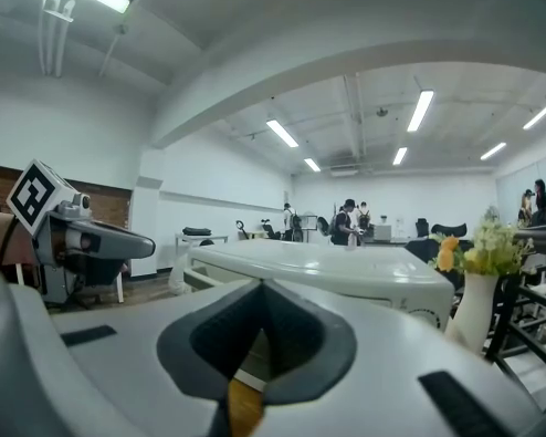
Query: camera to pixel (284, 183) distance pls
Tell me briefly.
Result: Seen from the camera, pixel (284, 183) lies at a depth of 5.92 metres.
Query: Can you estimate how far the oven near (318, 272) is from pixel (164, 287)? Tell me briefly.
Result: The distance separating pixel (164, 287) and the oven near (318, 272) is roughly 2.74 metres.
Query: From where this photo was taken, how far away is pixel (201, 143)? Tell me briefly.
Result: From the viewpoint of this photo, pixel (201, 143) is 3.00 metres away.
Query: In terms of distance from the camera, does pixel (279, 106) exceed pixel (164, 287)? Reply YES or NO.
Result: YES
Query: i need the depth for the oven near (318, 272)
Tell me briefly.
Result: In camera coordinates, the oven near (318, 272) has a depth of 0.21 metres.
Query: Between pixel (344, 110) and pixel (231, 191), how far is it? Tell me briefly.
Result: Pixel (231, 191) and pixel (344, 110) are 3.12 metres apart.
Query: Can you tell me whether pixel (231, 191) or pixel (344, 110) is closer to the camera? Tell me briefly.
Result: Of pixel (231, 191) and pixel (344, 110), the camera is closer to pixel (344, 110).
